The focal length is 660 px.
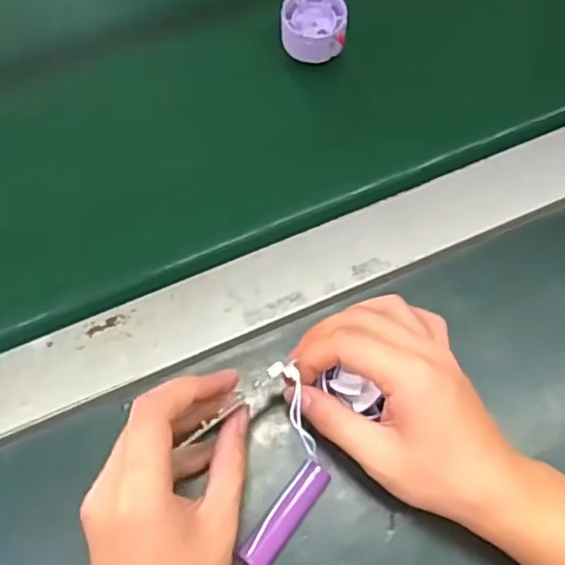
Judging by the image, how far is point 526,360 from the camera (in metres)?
0.416

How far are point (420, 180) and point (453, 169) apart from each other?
0.082ft

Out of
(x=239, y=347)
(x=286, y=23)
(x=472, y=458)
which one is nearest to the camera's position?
(x=472, y=458)

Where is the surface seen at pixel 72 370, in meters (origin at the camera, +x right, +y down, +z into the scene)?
(-0.127, 0.054, 0.403)

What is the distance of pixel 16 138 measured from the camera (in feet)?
1.799

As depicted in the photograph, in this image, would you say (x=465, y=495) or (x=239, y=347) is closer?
(x=465, y=495)

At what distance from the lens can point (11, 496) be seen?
1.262 ft

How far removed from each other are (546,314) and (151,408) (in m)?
0.264

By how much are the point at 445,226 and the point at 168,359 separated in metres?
0.203

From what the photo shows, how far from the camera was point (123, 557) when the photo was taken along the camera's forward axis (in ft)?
0.985

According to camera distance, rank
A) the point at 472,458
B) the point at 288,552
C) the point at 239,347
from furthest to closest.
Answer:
the point at 239,347
the point at 288,552
the point at 472,458

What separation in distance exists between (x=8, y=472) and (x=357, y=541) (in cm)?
20.7

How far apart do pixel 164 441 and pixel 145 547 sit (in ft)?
0.153

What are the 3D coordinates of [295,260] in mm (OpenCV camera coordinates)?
(9, -14, 430)

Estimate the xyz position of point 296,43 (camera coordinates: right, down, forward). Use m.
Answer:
(0.010, -0.170, 0.469)

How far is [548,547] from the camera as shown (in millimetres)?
321

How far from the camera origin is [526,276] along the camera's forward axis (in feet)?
1.418

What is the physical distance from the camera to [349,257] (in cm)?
43.1

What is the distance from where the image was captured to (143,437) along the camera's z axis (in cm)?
30.5

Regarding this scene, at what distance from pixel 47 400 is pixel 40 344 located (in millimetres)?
36

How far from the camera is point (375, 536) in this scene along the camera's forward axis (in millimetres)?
377

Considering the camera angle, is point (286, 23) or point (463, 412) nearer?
point (463, 412)

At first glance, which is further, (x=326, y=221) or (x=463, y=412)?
(x=326, y=221)
